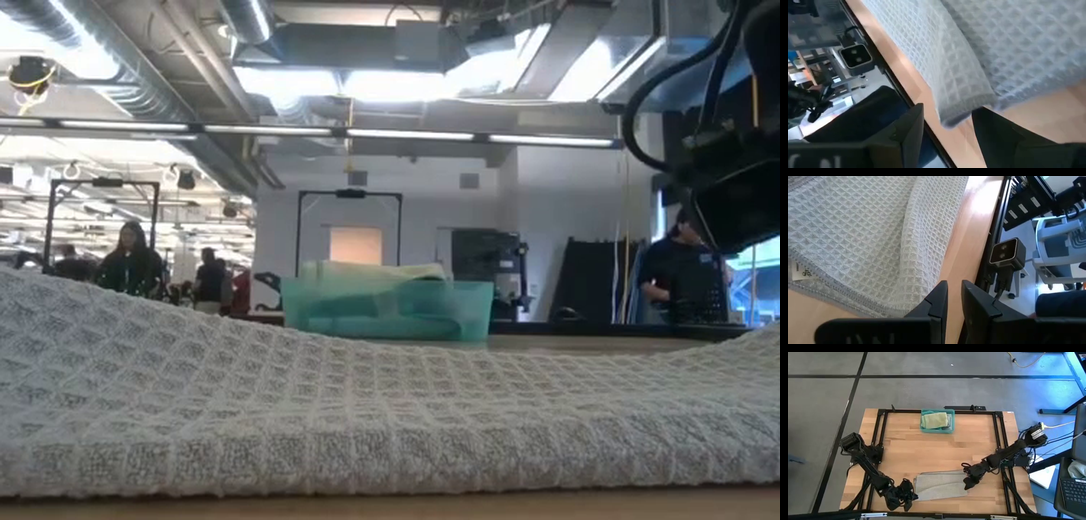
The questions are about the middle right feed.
Question: In the gripper's own frame, what is the left/right and up/down move toward the small white tag near column 801, row 271?
Answer: Left: 12.4cm, up: 0.5cm.

Question: Estimate how much forward motion is left before the fingertips come level with the small white tag near column 801, row 271.
Answer: Approximately 1.7cm.

